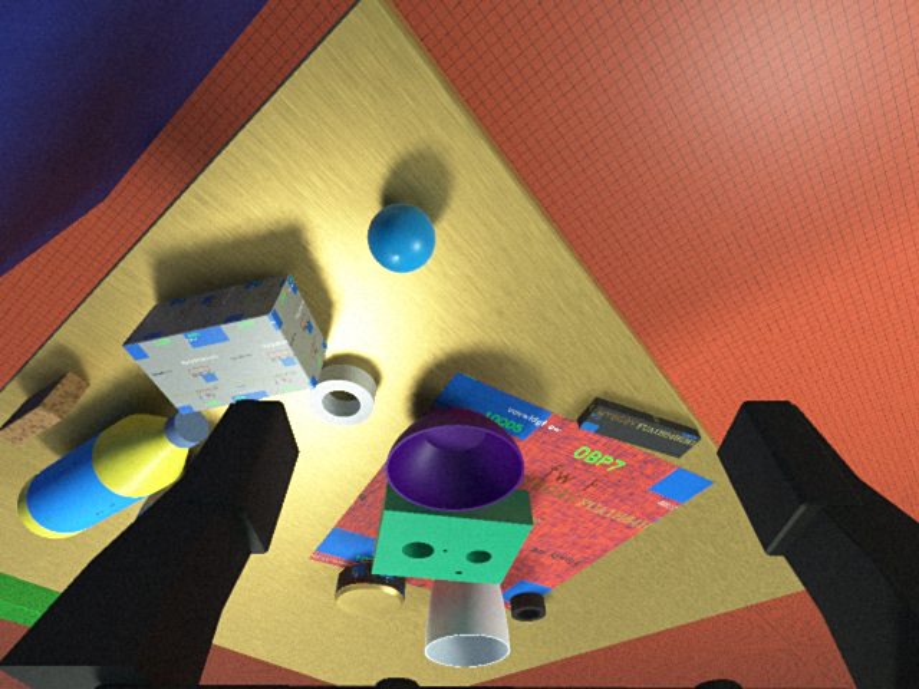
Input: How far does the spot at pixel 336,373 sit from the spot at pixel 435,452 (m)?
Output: 0.13
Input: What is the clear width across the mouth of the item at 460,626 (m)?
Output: 0.10
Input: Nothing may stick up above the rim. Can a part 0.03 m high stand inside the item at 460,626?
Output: Yes.
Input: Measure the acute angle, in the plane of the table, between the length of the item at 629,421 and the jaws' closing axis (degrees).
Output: 24
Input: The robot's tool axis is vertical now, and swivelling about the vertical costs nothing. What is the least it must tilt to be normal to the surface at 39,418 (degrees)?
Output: 1
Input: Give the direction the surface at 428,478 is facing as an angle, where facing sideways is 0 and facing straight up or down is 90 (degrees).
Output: 33
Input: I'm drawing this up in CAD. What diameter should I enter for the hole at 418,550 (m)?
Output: 0.03
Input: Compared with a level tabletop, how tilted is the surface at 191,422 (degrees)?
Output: 90
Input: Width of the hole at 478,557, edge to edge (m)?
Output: 0.03
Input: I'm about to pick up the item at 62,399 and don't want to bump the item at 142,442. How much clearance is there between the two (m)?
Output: 0.03
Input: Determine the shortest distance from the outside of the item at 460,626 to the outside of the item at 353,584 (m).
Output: 0.03
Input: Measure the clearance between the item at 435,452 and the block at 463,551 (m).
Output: 0.02
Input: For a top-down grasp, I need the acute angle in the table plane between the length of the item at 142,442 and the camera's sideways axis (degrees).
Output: 33
